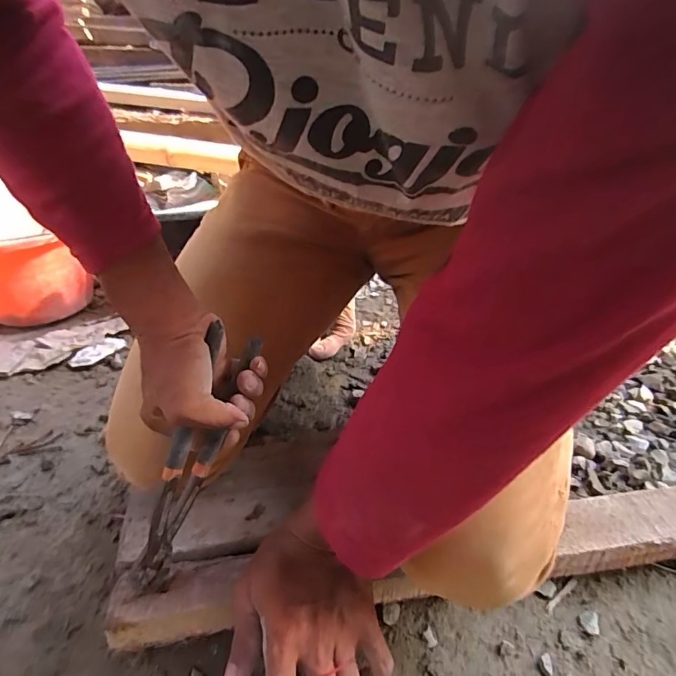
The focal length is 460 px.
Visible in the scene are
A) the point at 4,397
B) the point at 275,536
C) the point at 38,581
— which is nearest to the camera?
the point at 275,536

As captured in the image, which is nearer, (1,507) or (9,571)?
(9,571)

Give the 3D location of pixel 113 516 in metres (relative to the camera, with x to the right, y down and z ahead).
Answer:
(-0.242, 0.193, 0.500)

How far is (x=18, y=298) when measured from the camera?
71.0 cm

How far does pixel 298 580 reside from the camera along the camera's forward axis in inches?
14.36

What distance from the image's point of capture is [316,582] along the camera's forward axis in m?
0.368

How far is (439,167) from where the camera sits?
0.229 m

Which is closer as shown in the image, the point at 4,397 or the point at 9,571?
the point at 9,571

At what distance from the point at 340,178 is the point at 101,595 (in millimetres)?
430

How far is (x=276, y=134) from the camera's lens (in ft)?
0.799

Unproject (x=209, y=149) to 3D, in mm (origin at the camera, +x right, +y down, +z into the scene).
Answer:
(-324, -477, 1171)

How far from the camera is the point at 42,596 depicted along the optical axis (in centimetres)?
42.9

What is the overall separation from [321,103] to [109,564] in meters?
0.465

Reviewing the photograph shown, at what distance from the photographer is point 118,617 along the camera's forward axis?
368mm

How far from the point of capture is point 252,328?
0.435 m

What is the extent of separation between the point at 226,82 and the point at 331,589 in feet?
1.167

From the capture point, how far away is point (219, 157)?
118.0cm

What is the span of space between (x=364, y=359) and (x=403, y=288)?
27.3cm

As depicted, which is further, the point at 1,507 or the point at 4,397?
the point at 4,397

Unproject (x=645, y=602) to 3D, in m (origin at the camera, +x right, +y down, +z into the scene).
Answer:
(0.293, 0.252, 0.442)

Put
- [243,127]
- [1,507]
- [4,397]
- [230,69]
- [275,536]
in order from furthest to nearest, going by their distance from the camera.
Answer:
[4,397]
[1,507]
[275,536]
[243,127]
[230,69]

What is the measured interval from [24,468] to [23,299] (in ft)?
0.962

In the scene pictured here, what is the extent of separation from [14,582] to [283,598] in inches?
11.15
